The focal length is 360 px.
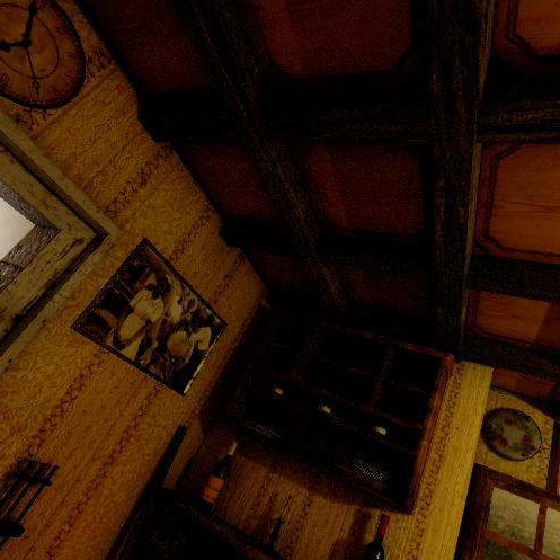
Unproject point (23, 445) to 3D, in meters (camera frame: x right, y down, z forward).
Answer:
(-1.19, 0.78, 1.76)

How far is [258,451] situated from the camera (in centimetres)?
262

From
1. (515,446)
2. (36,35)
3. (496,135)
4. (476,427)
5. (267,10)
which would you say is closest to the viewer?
(496,135)

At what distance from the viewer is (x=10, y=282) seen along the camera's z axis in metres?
1.61

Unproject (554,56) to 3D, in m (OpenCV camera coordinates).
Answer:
(0.79, -0.64, 0.99)

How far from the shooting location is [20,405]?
1723 mm

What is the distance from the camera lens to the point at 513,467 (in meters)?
2.43

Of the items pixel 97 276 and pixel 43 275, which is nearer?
pixel 43 275

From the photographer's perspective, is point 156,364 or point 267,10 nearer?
point 267,10

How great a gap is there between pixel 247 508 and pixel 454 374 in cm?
169

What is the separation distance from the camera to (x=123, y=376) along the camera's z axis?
2.14 meters

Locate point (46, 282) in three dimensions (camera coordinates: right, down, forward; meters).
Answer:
(-1.04, 0.01, 1.72)

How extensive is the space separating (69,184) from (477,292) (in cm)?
211

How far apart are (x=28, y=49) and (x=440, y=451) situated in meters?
2.90

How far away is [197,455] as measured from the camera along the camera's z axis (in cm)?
277

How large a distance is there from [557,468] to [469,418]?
805 millimetres

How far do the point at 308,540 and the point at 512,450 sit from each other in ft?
5.26

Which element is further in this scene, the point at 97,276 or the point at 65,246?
the point at 97,276

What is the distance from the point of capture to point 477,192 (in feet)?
4.70

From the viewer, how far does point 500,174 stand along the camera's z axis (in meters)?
1.34

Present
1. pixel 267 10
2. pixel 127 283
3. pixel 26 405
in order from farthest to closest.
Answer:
1. pixel 127 283
2. pixel 26 405
3. pixel 267 10

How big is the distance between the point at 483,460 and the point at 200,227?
2.64m

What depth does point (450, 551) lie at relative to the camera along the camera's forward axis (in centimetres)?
189
